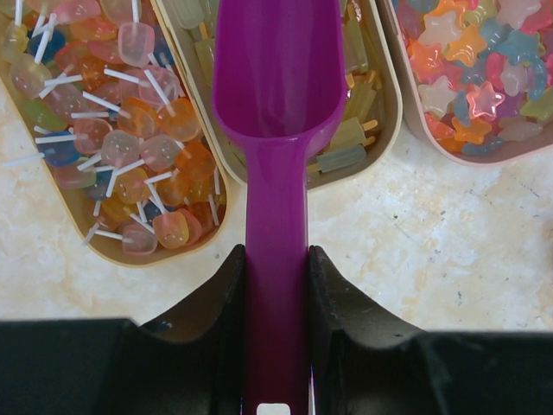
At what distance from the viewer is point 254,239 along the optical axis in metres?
0.129

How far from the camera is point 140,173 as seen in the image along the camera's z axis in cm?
22.1

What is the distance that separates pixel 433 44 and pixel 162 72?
5.76 inches

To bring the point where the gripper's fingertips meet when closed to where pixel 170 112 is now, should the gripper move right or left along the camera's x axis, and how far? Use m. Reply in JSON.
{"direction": "left", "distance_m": 0.059}

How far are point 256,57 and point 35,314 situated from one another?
0.921 feet

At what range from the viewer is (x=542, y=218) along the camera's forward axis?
0.804 feet

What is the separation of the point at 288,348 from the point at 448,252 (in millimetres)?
182

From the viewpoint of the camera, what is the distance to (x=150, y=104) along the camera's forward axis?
20.7 centimetres

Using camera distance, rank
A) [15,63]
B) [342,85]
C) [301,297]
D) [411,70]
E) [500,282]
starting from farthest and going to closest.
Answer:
[500,282]
[15,63]
[411,70]
[342,85]
[301,297]

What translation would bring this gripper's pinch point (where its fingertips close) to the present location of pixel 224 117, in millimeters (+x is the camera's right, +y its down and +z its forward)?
(-23, -56, 4)

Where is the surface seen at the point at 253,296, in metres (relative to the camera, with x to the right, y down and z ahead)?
(-0.008, 0.029, 0.123)

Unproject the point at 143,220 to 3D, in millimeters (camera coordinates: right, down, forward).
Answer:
(-83, 8, 233)

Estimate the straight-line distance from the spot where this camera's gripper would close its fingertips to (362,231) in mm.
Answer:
124

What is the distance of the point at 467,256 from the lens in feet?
0.844

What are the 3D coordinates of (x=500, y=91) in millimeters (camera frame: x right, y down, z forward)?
(127, -66, 209)

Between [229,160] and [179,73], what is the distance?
0.055 m

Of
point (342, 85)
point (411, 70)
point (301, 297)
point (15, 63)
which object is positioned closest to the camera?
point (301, 297)

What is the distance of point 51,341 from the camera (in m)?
0.033

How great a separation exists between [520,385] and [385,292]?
0.251 metres

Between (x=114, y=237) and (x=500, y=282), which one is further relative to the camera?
(x=500, y=282)

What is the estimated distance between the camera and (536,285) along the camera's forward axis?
25.9 cm

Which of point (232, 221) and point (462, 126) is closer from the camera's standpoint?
point (462, 126)

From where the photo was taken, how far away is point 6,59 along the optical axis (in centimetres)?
20.6

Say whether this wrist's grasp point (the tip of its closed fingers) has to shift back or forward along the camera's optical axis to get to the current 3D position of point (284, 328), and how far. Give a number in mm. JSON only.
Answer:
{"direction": "back", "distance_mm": 30}

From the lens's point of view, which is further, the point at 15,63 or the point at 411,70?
the point at 15,63

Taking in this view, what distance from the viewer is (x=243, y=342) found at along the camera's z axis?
0.365 ft

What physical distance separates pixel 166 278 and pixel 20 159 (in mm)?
134
